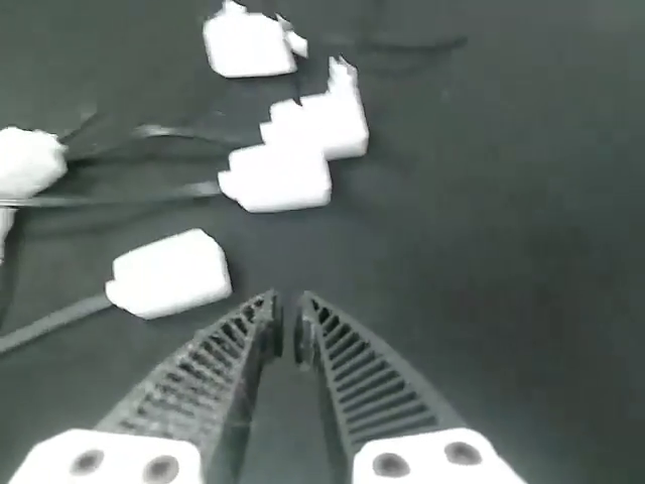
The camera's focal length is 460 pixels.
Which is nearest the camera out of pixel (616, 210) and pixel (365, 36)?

pixel (616, 210)

